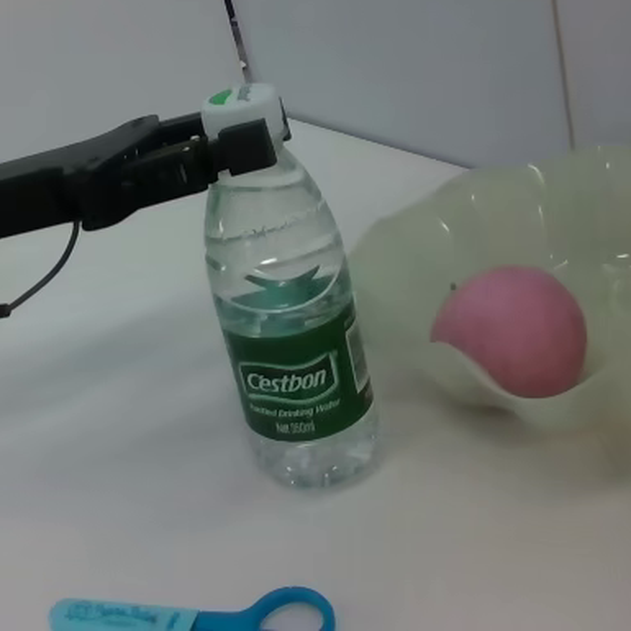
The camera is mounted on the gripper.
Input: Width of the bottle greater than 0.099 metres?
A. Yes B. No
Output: B. No
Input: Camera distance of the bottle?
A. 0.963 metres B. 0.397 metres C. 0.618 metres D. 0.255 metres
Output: B. 0.397 metres
